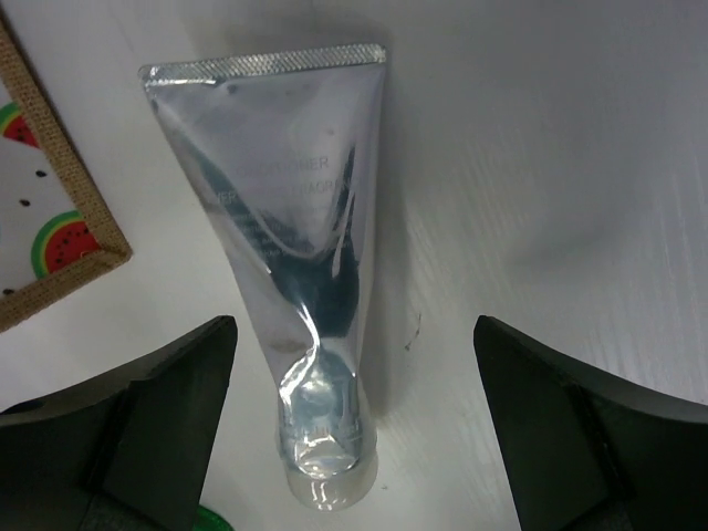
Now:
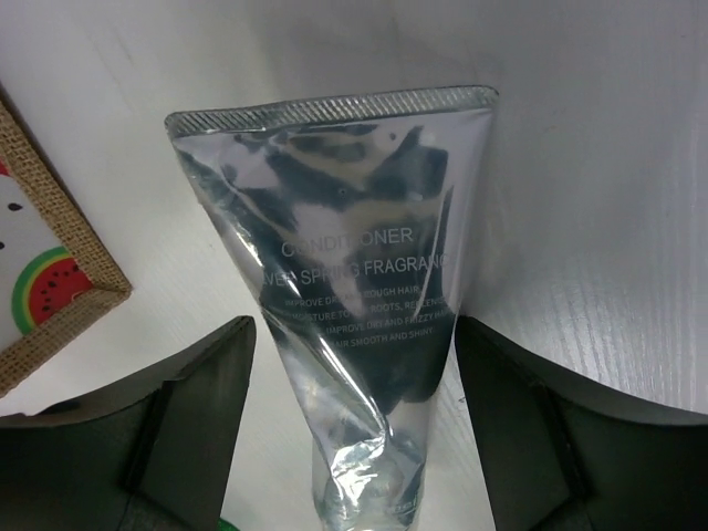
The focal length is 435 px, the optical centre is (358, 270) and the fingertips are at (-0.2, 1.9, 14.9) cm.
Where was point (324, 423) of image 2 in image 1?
[274, 342]
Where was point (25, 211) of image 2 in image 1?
[49, 178]
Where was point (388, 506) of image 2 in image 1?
[332, 427]
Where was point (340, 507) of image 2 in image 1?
[290, 429]
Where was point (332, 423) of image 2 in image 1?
[279, 342]
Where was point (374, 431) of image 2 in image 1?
[306, 342]
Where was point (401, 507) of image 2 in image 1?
[344, 430]
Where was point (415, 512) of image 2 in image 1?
[362, 443]
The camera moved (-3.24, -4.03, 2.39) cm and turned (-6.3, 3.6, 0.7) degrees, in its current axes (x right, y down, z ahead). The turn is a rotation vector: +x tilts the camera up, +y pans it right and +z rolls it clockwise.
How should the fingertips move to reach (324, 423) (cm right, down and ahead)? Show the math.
In image 1: (274, 342)
Lens distortion: small
Without the rotation = (274, 342) rotated by (6.3, -3.6, -0.7) degrees = (247, 295)
Disparity in y = 295 - 423 = -128 px
Pixels from centre = 295 - 270 = 25 px
Depth = (focal length * move down - pixels from centre * move ahead) / disparity = (435 * (-4.03) - 25 * 2.39) / (-128) = (-1753.05 - 59.75) / (-128) = -1812.8 / (-128) = 14.2 cm
Right of the camera = (x - centre x) * depth / focal length = (324 - 358) * 14.2 / 435 = -1.1 cm
Down from the camera = (y - centre y) * depth / focal length = (423 - 270) * 14.2 / 435 = 5.0 cm
From the fingertips = (right, down, depth) - fingertips = (-1.1, 5.0, 14.2) - (-0.2, 1.9, 14.9) = (-0.9, 3.1, -0.7) cm
Between the fingers? maybe
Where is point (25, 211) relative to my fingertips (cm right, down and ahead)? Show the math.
In image 1: (49, 178)
Lens distortion: small
Without the rotation = (49, 178) rotated by (6.3, -3.6, -0.7) degrees = (-6, 125)
Disparity in y = 125 - 211 = -86 px
Pixels from centre = 125 - 270 = -145 px
Depth = (focal length * move down - pixels from centre * move ahead) / disparity = (435 * (-4.03) - (-145) * 2.39) / (-86) = (-1753.05 - (-346.55)) / (-86) = -1406.5 / (-86) = 16.4 cm
Right of the camera: about -12.8 cm
Down from the camera: about -2.2 cm
From the fingertips = (right, down, depth) - fingertips = (-12.8, -2.2, 16.4) - (-0.2, 1.9, 14.9) = (-12.6, -4.1, 1.5) cm
Between the fingers? no
